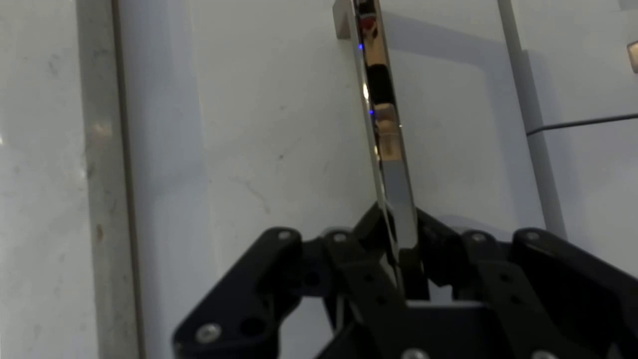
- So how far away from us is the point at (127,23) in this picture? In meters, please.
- 0.190 meters
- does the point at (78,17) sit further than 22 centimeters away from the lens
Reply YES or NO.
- NO
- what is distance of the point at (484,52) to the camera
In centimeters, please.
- 18.5 centimeters
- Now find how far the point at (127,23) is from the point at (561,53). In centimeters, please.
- 22.4 centimeters
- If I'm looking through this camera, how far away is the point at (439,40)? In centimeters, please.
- 18.4 centimeters
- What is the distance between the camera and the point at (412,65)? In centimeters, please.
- 18.1 centimeters
